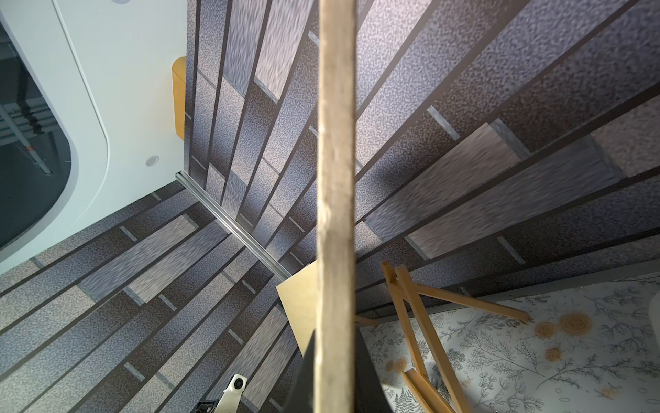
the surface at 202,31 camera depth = 55.7 cm
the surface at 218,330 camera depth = 83.7 cm
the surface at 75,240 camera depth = 73.0 cm
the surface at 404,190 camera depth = 51.7 cm
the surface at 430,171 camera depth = 46.7 cm
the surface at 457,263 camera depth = 54.3 cm
